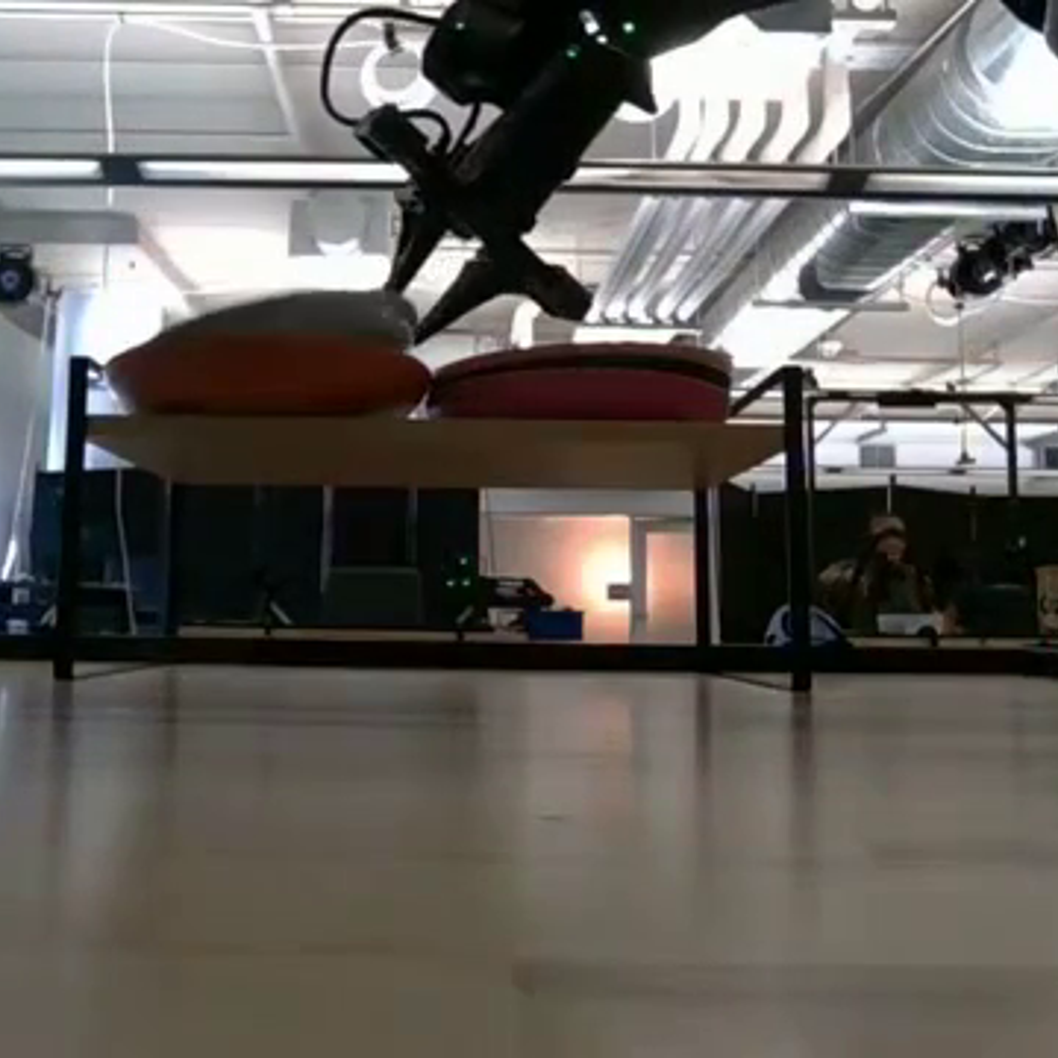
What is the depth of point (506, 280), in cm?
60.3
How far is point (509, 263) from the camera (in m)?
0.620
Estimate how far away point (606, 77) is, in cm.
58.3
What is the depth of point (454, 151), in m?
0.635
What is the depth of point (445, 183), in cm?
58.1
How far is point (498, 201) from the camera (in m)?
0.586
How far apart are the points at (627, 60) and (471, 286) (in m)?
0.162
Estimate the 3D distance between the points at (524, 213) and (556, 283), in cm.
4.8
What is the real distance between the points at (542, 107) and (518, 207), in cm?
6.0
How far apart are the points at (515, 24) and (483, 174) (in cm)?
11.1
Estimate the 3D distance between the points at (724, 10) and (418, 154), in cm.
20.4
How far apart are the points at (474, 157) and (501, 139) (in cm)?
1.9
